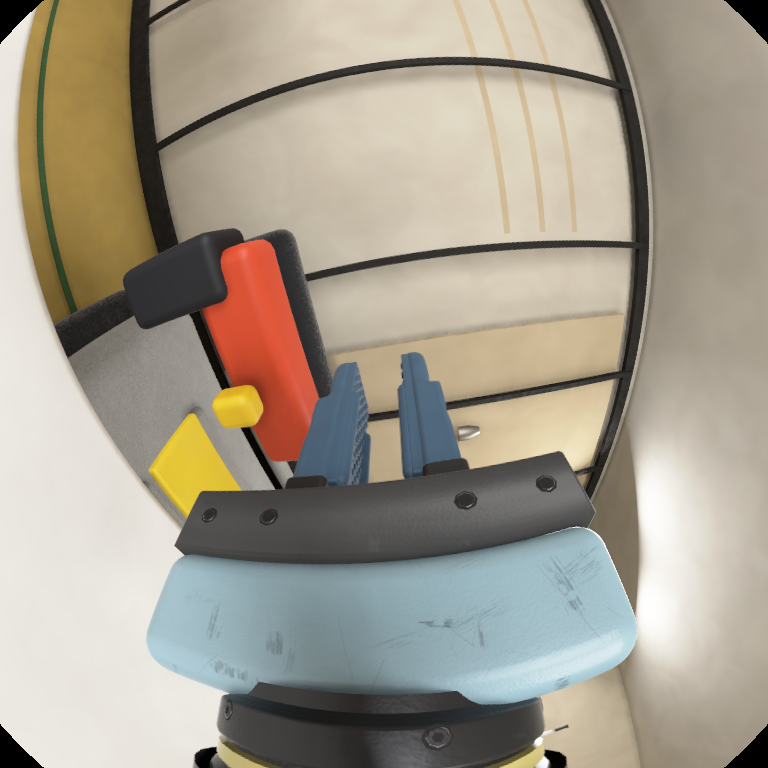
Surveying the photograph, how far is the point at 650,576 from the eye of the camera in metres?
1.239

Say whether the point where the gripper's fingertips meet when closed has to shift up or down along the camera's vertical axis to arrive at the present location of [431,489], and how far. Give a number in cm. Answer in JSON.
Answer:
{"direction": "down", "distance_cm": 2.3}

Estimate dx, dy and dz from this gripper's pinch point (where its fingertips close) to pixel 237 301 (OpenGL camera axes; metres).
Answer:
(-0.084, 0.046, -0.005)

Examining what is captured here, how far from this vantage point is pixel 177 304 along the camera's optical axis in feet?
0.501

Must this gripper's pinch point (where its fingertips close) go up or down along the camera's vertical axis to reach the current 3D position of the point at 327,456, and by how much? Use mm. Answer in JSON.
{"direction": "down", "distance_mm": 23}

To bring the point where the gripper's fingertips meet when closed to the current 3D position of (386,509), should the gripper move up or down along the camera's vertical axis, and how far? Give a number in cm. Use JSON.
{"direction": "down", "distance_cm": 2.7}

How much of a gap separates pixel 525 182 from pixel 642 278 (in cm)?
81.2

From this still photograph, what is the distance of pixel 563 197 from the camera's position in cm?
105.7

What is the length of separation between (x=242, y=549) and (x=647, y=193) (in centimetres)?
186.6

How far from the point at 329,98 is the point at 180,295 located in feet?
4.346

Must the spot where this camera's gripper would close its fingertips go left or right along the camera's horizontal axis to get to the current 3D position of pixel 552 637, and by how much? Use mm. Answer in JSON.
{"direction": "right", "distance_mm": 25}

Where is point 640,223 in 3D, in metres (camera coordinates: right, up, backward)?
(1.268, 0.794, -1.007)

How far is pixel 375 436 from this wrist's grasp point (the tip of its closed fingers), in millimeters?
1534

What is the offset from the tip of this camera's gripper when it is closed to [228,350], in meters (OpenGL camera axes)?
(-0.096, 0.020, -0.021)

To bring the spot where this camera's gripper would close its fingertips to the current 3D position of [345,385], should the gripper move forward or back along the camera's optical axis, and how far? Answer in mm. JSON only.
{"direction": "back", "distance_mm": 25}

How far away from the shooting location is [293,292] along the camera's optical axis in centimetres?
113.1

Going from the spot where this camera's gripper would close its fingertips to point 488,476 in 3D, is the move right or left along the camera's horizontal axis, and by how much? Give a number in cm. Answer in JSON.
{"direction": "right", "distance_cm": 2.3}

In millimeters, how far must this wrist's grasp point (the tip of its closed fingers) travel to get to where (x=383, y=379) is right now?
1327

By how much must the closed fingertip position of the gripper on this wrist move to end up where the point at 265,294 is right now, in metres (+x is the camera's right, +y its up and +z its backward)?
(-0.068, 0.050, -0.010)

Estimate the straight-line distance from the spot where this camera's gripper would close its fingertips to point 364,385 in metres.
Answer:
1.347
